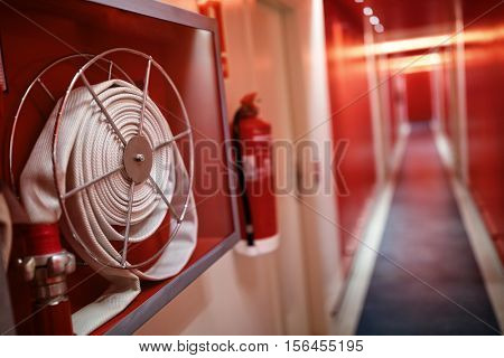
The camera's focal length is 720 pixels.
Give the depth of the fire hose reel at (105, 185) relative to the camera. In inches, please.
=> The fire hose reel at (105, 185) sits about 59.4 in away.
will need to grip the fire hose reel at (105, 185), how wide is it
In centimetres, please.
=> It measures about 38.0 cm.
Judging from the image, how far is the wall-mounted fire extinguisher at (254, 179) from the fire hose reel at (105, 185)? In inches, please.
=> approx 30.9 in
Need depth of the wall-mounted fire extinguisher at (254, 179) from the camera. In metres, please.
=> Close to 2.229 m.
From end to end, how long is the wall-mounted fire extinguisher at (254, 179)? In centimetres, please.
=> Best guess, 50.3 cm.
